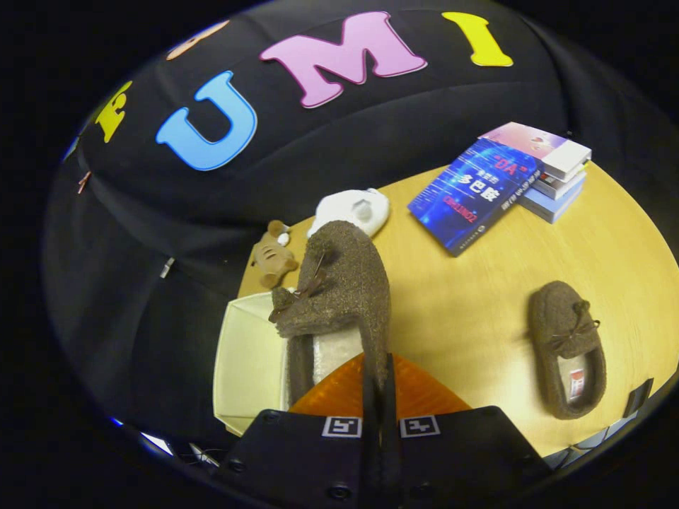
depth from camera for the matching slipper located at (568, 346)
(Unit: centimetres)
Maybe 13.6 centimetres.
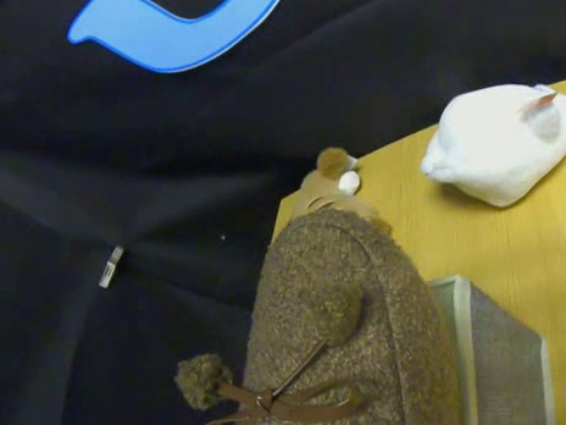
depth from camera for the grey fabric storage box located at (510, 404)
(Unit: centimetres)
Maybe 19.4 centimetres.
